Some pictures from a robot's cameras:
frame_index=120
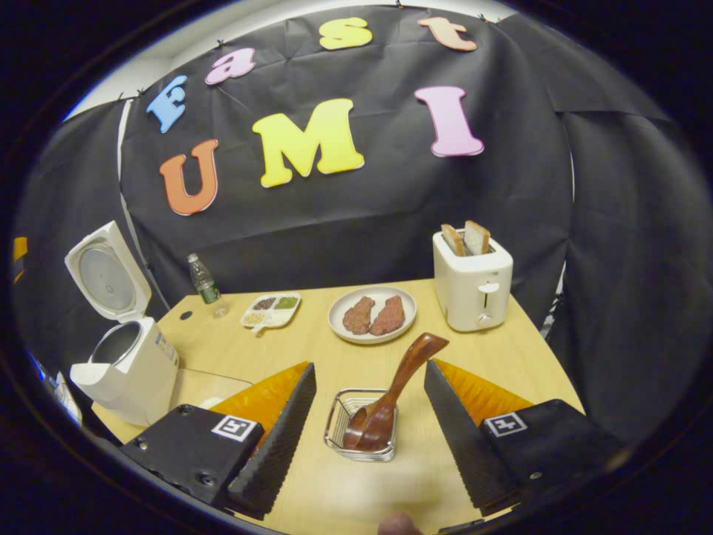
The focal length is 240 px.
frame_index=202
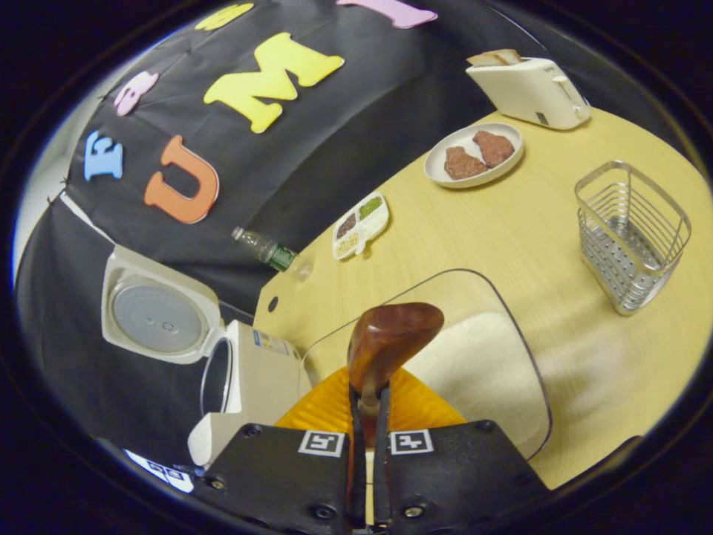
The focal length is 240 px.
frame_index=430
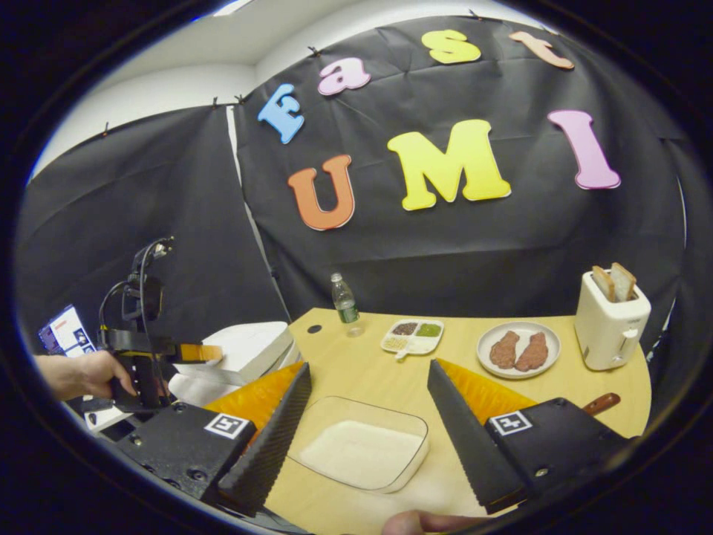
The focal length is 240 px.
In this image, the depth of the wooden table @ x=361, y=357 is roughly 23.5 inches.
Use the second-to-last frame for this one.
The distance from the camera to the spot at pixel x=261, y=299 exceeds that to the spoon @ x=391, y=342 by 28.0 inches.
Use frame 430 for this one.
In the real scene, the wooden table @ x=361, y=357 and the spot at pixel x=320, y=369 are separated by 4.6 inches, point to point.
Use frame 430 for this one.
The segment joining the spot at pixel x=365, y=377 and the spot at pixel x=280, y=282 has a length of 30.6 inches.
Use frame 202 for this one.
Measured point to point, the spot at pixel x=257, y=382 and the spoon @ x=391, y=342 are 9.6 inches apart.
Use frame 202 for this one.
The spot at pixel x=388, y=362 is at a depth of 3.4 inches.
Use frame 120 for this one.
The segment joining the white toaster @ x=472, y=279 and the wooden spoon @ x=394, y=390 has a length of 10.0 inches.
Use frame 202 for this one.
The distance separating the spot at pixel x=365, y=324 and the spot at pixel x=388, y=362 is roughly 0.9 inches.
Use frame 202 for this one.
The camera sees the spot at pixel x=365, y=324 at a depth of 3.2 inches.
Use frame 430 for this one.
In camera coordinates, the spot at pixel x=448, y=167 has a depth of 25.4 inches.
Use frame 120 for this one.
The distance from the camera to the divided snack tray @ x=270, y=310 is 24.5 inches.
